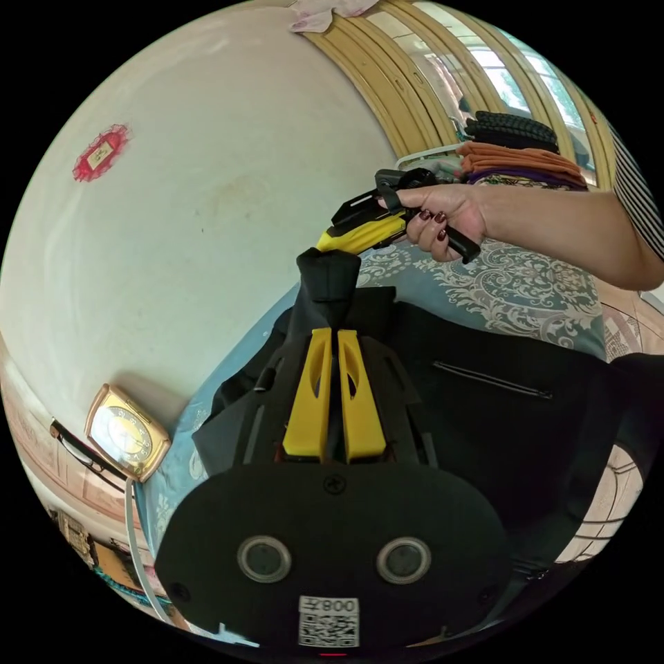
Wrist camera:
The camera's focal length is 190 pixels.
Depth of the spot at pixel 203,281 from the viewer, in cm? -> 63.3
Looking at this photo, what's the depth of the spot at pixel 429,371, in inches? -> 12.2
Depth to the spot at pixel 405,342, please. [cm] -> 35.4
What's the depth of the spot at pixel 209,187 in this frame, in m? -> 0.523
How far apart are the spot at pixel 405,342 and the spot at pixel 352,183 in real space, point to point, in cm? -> 106.2
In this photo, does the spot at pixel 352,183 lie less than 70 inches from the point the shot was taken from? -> Yes
